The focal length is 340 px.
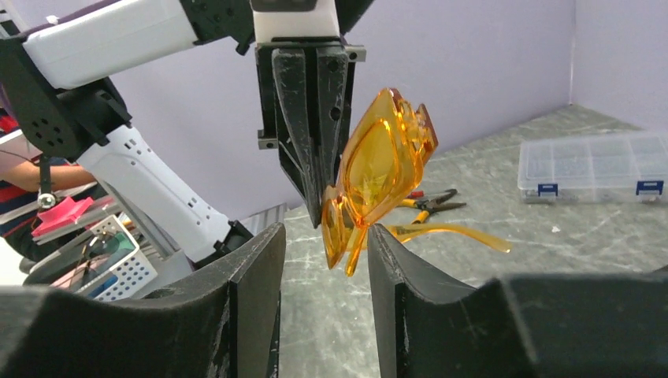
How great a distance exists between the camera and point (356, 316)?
488 millimetres

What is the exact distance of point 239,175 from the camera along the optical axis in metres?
0.78

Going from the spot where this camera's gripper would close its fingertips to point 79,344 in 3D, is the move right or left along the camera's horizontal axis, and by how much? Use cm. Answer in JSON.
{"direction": "left", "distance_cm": 2.0}

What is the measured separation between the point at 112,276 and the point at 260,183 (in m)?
0.35

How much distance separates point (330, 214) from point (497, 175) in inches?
20.46

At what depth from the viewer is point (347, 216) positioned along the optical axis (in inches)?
7.18

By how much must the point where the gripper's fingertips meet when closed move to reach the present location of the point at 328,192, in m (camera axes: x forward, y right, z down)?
(0.086, -0.002, -0.015)

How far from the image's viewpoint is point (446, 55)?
700 millimetres

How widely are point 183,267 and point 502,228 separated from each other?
643mm

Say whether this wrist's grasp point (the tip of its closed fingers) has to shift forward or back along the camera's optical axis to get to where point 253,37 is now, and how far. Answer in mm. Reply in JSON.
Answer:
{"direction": "forward", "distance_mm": 149}

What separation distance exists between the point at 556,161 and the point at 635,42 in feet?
0.85

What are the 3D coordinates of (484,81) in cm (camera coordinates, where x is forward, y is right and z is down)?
(73.9, 31.4, -23.0)

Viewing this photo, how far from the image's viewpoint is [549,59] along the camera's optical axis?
73.7 centimetres

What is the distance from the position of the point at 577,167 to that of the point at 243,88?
609 millimetres

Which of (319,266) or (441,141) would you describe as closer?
(319,266)

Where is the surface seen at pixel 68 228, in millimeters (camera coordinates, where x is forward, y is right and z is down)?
(1193, -960, 146)

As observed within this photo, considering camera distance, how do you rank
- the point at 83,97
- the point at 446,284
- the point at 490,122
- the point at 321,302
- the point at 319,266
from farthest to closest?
the point at 490,122, the point at 319,266, the point at 321,302, the point at 83,97, the point at 446,284

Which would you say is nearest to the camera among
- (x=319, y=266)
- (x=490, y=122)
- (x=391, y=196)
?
(x=391, y=196)

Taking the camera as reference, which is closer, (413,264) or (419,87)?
(413,264)

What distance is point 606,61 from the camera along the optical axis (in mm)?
653

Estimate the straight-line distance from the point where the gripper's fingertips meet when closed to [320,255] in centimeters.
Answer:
49.1

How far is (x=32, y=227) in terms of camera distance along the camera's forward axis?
52.68 inches

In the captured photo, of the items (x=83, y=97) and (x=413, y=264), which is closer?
(x=413, y=264)

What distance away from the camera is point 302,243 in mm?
679

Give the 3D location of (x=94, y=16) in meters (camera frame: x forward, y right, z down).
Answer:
(0.317, -0.231, -0.160)

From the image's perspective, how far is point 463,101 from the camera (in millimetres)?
753
